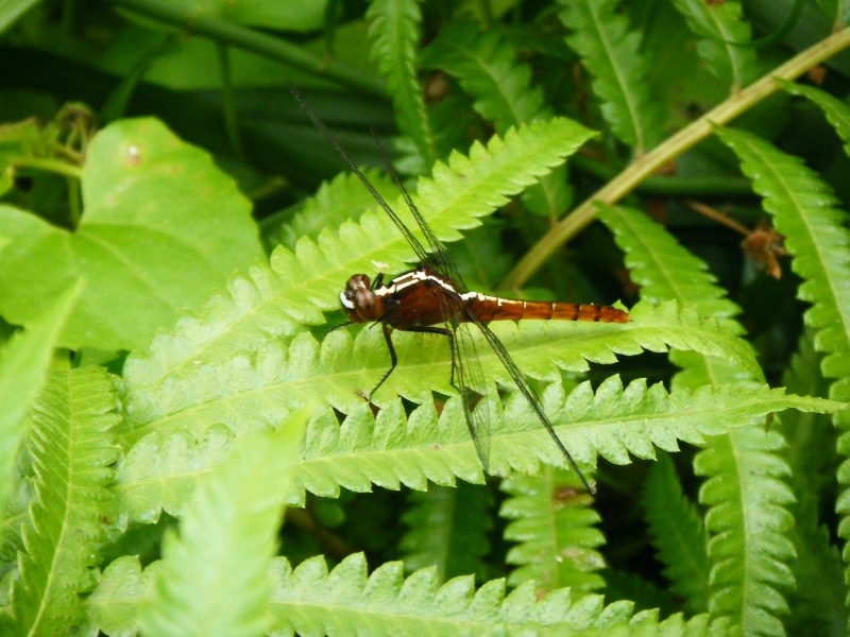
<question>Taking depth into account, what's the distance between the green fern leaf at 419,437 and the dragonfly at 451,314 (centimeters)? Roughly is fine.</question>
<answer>roughly 3 centimeters</answer>
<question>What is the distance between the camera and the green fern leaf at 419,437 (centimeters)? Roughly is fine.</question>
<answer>That's 15 centimeters.</answer>
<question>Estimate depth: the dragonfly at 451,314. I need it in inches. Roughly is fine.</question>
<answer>Around 7 inches.</answer>
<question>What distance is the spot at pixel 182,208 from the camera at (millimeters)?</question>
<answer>Depth: 191 millimeters.</answer>
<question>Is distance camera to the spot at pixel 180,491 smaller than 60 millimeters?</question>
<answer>No</answer>
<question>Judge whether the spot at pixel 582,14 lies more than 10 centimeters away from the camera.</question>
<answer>Yes</answer>
